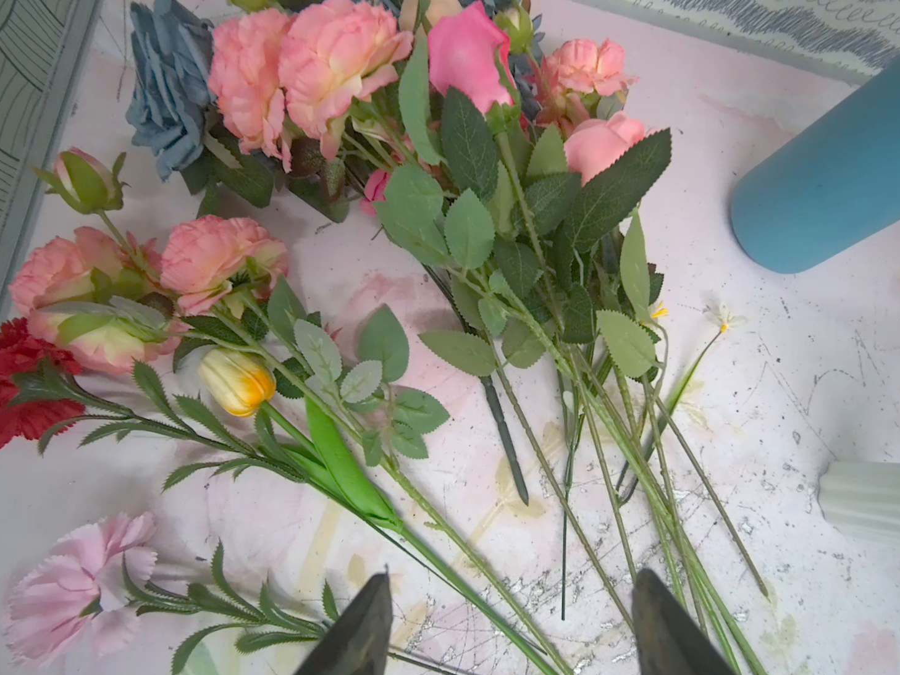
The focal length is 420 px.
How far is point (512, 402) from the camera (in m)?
0.301
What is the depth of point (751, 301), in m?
0.375
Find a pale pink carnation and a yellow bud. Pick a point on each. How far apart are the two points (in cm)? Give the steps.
Pale pink carnation: at (70, 598), depth ≈ 20.9 cm
Yellow bud: at (239, 381), depth ≈ 25.2 cm
Gap across the image ≈ 11.6 cm
Depth gap = 25.2 − 20.9 = 4.3 cm
Total distance = √(gap across the image² + depth gap²) = √(11.6² + 4.3²) = 12.4 cm
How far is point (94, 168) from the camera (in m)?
0.231
